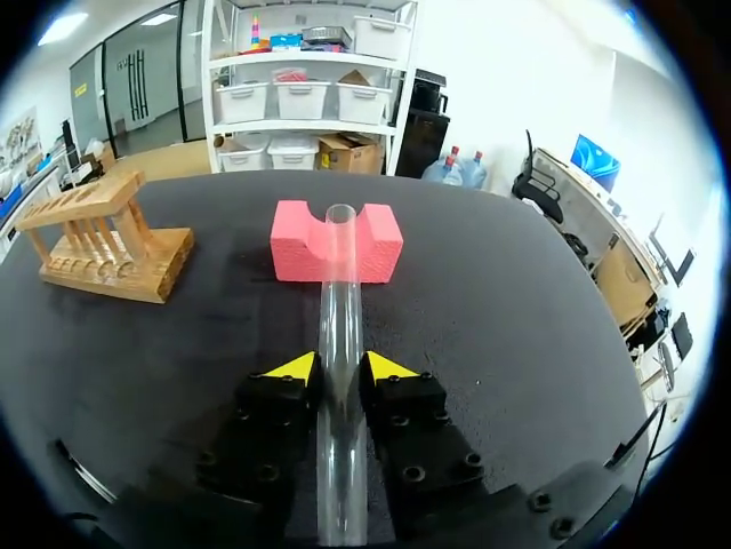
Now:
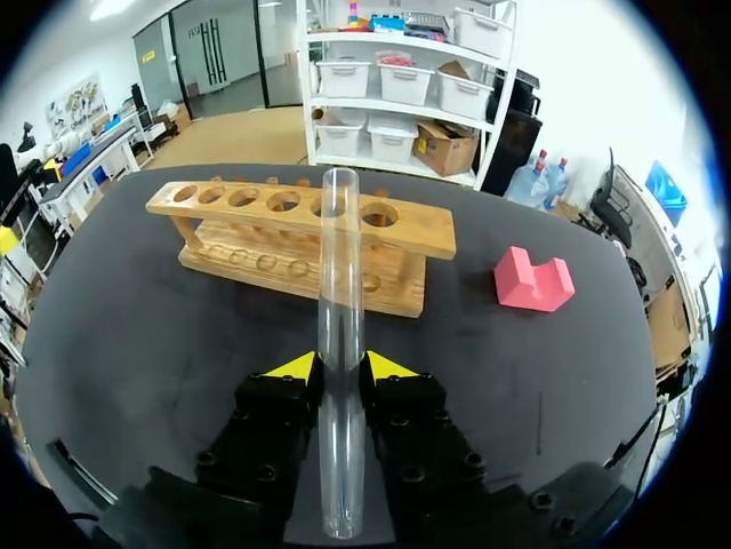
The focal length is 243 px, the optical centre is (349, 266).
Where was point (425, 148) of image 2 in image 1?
[328, 162]
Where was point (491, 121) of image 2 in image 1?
[393, 124]
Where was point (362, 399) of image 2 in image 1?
on the gripper
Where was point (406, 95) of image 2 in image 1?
[303, 111]
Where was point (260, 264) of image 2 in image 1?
[74, 268]
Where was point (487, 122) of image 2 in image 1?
[388, 126]
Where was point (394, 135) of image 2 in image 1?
[294, 153]
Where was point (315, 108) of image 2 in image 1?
[219, 135]
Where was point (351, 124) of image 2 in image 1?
[253, 148]
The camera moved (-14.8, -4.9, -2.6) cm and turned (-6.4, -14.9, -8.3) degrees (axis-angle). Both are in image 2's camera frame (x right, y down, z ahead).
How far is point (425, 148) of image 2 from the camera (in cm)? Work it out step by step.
Match in image 1: (328, 162)
Lens distortion: too large to triangulate
Depth by eye ≈ 134.1 cm
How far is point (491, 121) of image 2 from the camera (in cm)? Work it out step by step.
Match in image 1: (393, 124)
Lens distortion: too large to triangulate
Depth by eye ≈ 108.4 cm
